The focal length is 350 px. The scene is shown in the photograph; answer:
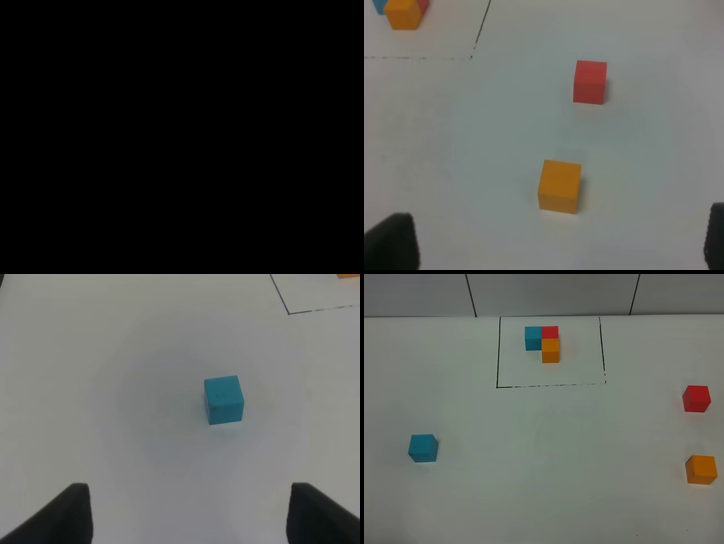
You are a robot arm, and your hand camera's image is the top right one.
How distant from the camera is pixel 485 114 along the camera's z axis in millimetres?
461

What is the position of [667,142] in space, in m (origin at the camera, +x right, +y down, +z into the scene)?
(0.151, 0.010, 0.437)

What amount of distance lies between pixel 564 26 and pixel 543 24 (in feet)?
0.11

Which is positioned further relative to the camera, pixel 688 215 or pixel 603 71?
pixel 603 71

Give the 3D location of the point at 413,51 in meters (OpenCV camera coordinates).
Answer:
(-0.194, -0.124, 0.534)

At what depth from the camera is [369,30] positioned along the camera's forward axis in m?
0.56

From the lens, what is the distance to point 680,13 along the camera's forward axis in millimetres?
606

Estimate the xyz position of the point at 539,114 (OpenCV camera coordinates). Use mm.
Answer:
(-6, -27, 463)

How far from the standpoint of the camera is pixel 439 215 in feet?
1.23

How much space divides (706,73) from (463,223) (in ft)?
1.28

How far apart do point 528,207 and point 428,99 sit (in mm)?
209

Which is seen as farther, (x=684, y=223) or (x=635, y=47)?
(x=635, y=47)

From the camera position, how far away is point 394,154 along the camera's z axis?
420mm

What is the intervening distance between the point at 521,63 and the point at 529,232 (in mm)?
262

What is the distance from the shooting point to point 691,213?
1.242 feet

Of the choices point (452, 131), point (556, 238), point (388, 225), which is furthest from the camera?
point (452, 131)

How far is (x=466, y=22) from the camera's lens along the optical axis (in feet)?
1.91

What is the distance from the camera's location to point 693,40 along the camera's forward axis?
56.2 cm

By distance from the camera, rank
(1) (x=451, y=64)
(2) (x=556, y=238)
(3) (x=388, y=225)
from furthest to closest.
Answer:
(1) (x=451, y=64) → (2) (x=556, y=238) → (3) (x=388, y=225)

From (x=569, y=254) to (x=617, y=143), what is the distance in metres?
0.15

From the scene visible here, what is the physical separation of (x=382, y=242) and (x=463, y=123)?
36.1 cm

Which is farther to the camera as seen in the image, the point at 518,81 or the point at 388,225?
the point at 518,81

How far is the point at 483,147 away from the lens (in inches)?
16.88
